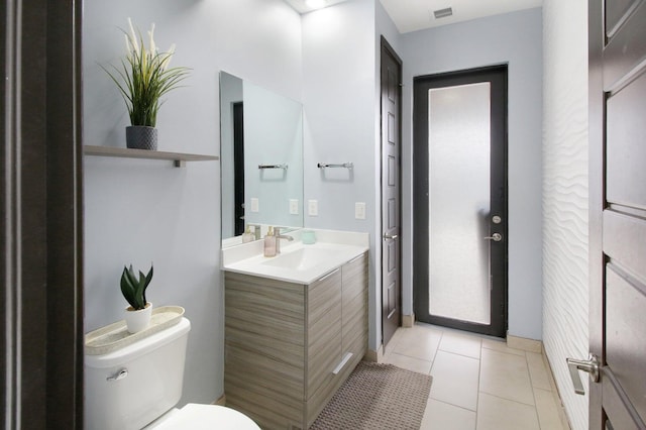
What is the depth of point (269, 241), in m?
2.219
